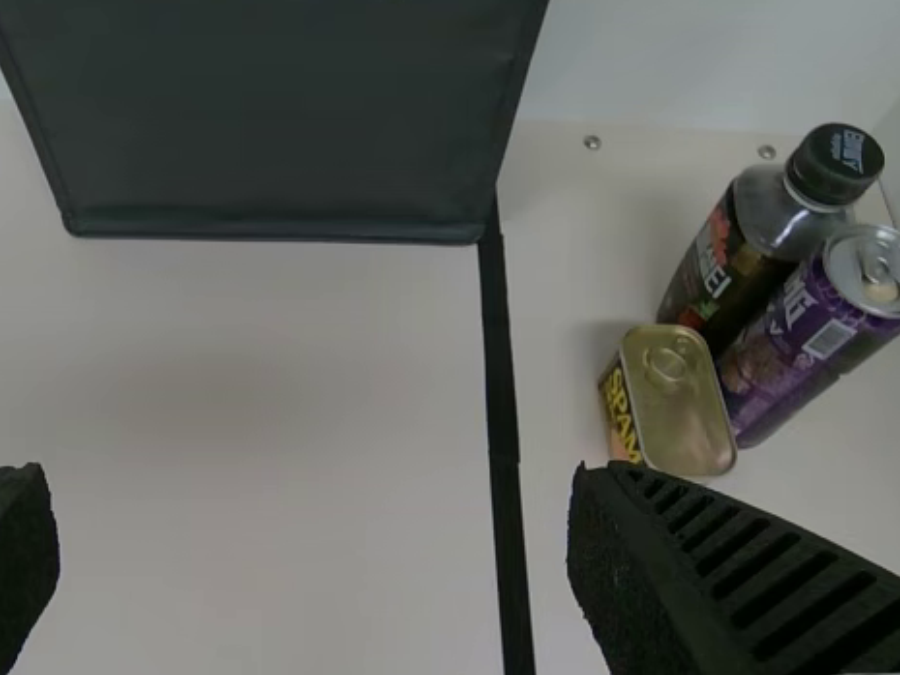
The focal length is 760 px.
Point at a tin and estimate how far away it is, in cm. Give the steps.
Location: (672, 403)
Opposite edges: (605, 413), (721, 393)
Span in pixels = √((721 - 605)² + (413 - 393)²) = 118 px
Physical span ≈ 6.7 cm
Distance from the camera = focal length · physical span / span in pixels = 760 · 6.7 / 118 = 43.2 cm
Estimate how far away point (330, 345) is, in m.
0.500
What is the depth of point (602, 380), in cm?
48.5
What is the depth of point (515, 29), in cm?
39.1
